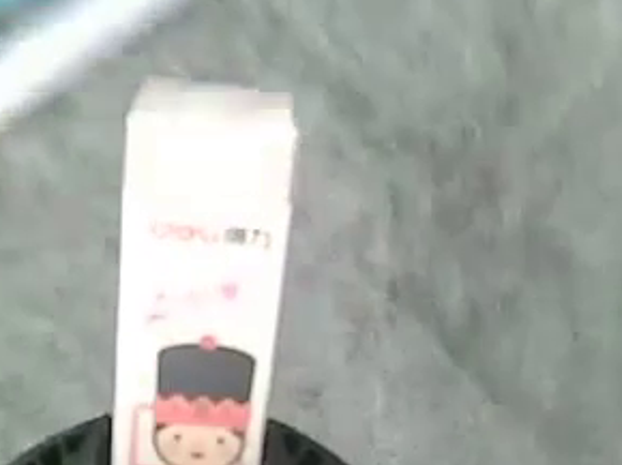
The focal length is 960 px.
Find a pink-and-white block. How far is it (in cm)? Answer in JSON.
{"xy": [202, 298], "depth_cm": 10.5}
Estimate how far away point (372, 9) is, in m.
0.216
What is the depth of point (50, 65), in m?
0.215
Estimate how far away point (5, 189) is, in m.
0.223
